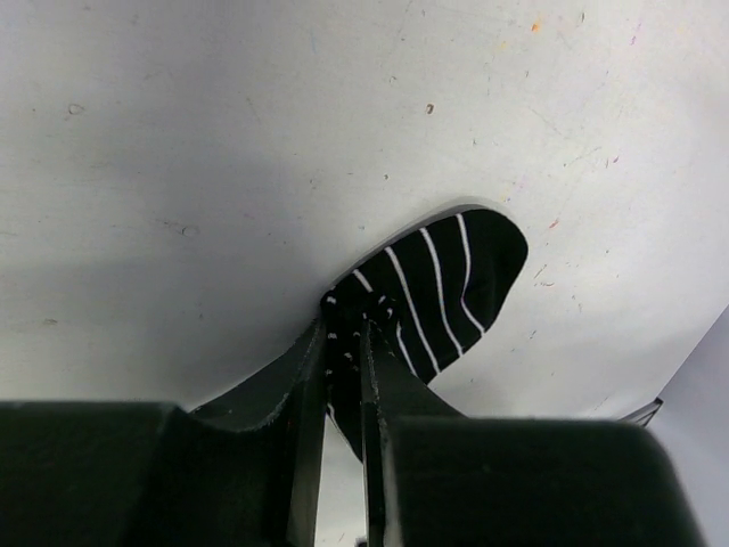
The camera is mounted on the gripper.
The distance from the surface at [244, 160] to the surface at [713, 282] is 499 millimetres.
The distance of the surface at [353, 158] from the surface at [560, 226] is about 127 millimetres.
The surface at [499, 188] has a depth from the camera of 166 millimetres.
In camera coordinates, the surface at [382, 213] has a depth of 140 millimetres.
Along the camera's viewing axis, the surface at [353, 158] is 123 millimetres out.
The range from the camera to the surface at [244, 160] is 106 millimetres.
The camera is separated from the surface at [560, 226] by 207 millimetres.
